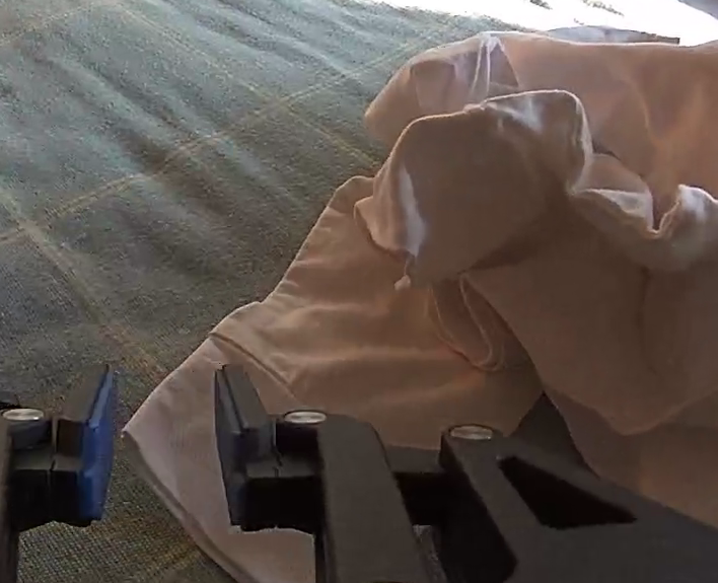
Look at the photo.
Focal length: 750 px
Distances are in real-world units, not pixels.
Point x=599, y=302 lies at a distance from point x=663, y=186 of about 36 millimetres.
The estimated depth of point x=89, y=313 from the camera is 278 millimetres.
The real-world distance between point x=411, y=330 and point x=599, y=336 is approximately 69 millimetres.
